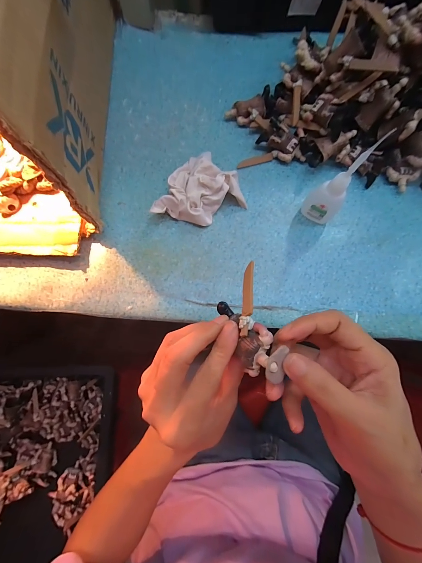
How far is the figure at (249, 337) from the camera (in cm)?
17.3
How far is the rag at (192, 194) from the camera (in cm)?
27.1
